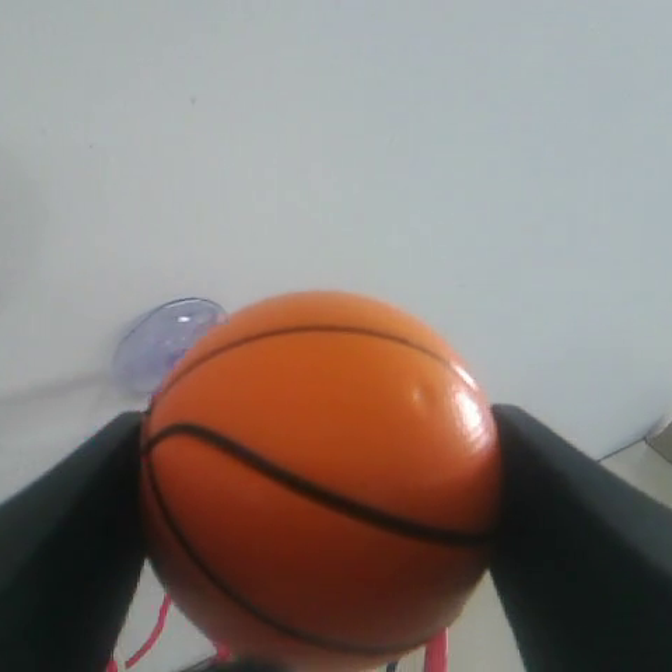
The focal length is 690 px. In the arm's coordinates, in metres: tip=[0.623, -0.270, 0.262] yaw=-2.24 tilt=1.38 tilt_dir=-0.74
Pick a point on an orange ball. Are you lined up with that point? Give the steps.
Orange ball: pixel (319, 476)
Spot straight below the gripper: (326, 488)
Offset right in the picture ≈ -0.008 m
Offset up in the picture ≈ -0.016 m
Picture right, in the arm's axes = (cos(yaw), sin(yaw)) = (cos(-2.24), sin(-2.24)) = (-0.620, -0.784)
Picture up, in the arm's axes = (-sin(yaw), cos(yaw)) = (0.784, -0.620)
Move = offset right × picture right + offset up × picture up = -0.008 × (-0.620, -0.784) + (-0.016) × (0.784, -0.620) = (-0.008, 0.016) m
New position = tip + move = (0.623, -0.270) + (-0.008, 0.016) = (0.615, -0.254) m
Length of the move = √((-0.008)² + 0.016²) = 0.018 m
Lined up (within 0.02 m)? 0.018 < 0.02, so yes
